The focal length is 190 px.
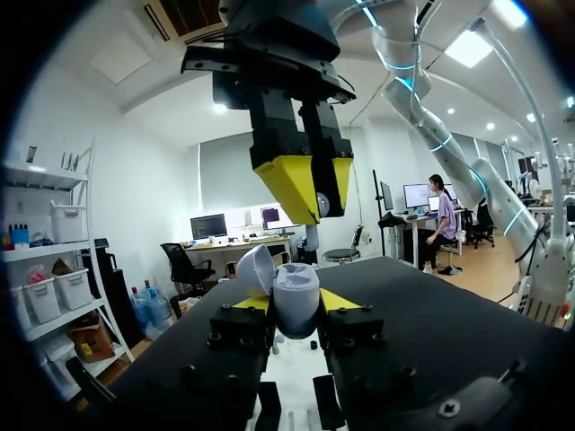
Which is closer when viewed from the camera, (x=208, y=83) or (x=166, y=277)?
(x=208, y=83)

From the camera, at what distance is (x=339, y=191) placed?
110 millimetres

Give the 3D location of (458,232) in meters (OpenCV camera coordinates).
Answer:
(1.934, 0.153, 1.633)

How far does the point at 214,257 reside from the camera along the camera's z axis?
2.670 metres

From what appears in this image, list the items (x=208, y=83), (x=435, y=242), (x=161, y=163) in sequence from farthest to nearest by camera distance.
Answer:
(x=161, y=163)
(x=435, y=242)
(x=208, y=83)

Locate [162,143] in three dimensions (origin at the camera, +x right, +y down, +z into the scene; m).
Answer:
(-2.047, -1.162, 2.185)

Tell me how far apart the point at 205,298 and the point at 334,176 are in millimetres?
562

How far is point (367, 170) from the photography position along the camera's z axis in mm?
2978

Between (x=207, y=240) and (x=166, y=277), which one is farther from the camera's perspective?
(x=207, y=240)

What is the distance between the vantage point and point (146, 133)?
1804 mm

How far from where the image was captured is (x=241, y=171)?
9.546 ft

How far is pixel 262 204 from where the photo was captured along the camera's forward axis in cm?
291.4

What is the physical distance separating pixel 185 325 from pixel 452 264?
285.2cm

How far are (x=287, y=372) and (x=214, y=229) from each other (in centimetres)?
276.9

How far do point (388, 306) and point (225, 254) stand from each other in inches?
105.71

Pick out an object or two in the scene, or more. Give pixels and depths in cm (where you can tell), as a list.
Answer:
- small earbud [322, 205]: 10.6 cm
- open lavender earbud case [296, 285]

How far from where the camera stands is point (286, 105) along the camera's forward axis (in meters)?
0.089

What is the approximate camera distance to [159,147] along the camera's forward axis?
213.5 cm
